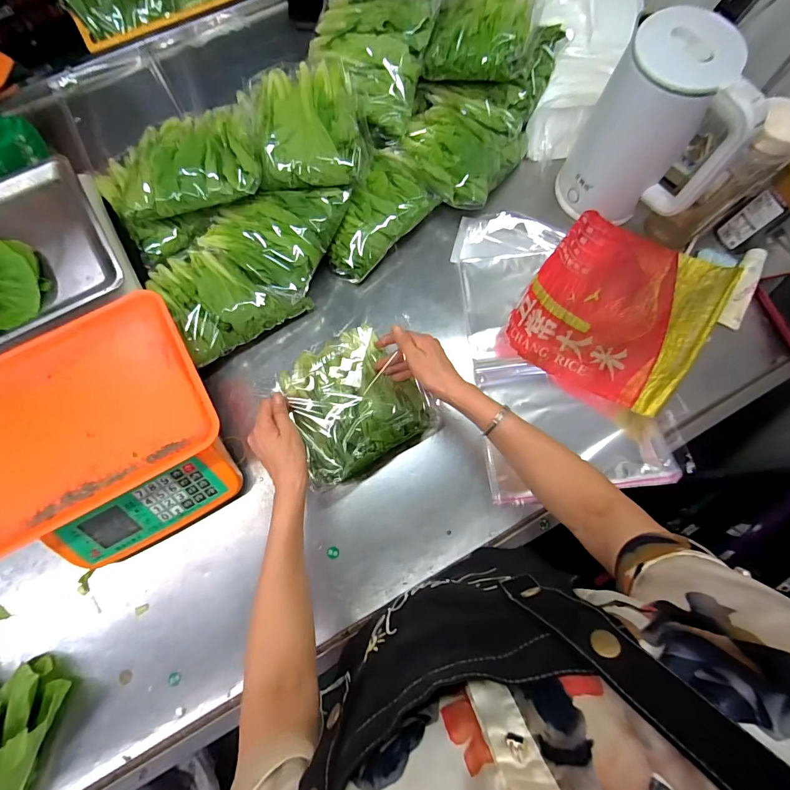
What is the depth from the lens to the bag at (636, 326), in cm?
62.3
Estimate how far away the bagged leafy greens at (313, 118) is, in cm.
60.4
